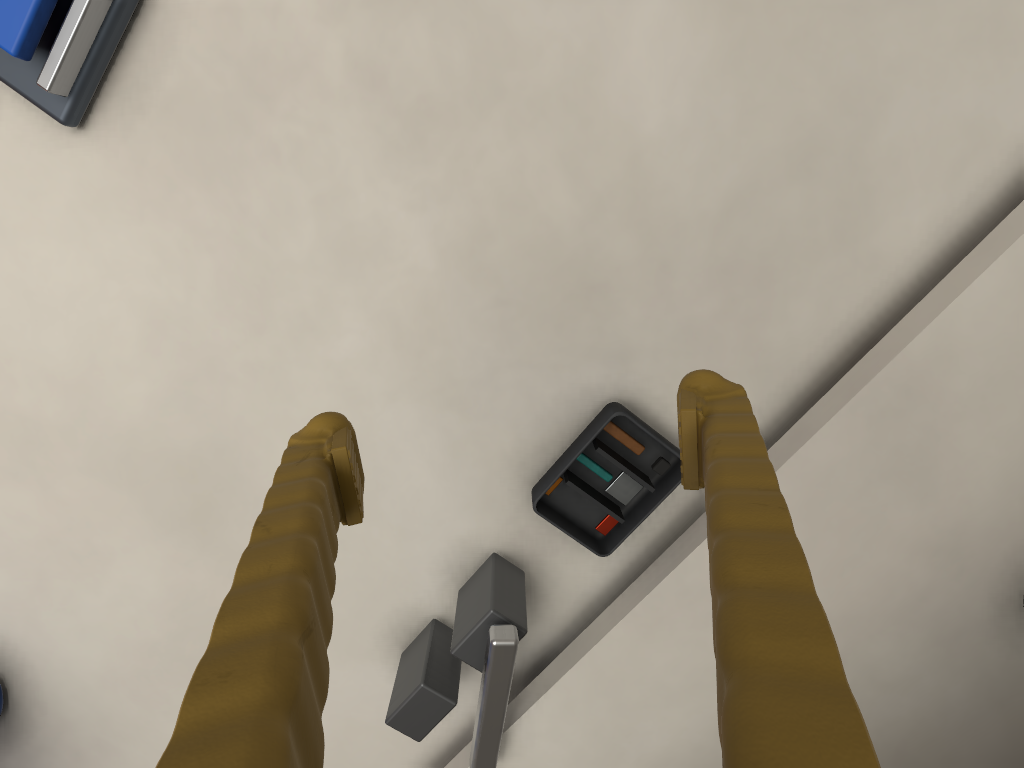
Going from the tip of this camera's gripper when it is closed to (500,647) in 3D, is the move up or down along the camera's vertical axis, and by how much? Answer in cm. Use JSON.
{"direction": "down", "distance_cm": 18.6}

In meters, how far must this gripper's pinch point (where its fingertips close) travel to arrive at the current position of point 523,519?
0.278

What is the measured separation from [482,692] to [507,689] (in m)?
0.021

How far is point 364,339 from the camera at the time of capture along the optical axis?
1.427 ft

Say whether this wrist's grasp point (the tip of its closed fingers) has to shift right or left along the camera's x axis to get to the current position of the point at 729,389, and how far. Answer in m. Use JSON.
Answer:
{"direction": "right", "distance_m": 0.085}

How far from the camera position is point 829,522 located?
16.22 inches

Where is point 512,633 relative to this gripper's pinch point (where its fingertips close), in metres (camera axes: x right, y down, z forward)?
(-0.002, 0.179, 0.180)

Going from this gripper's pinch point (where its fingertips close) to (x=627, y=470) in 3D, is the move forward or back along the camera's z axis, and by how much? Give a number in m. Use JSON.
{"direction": "forward", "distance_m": 0.212}

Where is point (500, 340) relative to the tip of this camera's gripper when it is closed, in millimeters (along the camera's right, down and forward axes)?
(-12, -59, 203)

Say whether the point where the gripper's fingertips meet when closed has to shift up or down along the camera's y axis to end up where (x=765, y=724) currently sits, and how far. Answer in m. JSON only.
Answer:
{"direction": "down", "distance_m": 0.023}

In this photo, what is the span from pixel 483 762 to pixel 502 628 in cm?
14.6

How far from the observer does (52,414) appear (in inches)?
17.84

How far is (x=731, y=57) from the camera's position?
37.4 centimetres

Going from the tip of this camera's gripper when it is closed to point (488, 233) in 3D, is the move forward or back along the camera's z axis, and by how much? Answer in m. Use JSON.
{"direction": "forward", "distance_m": 0.177}

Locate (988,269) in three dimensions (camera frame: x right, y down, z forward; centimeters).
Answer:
(32.8, -7.9, 35.2)

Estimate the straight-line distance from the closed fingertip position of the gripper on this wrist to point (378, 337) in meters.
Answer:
0.240

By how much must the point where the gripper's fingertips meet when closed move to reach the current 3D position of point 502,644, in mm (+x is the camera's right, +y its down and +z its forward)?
(-10, 184, 173)

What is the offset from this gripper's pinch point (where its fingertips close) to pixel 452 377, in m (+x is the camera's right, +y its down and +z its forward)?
(-0.054, -0.028, 0.213)

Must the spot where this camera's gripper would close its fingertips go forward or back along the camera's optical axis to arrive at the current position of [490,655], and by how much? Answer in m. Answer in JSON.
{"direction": "forward", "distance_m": 0.177}

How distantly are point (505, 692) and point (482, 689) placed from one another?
1.9 cm
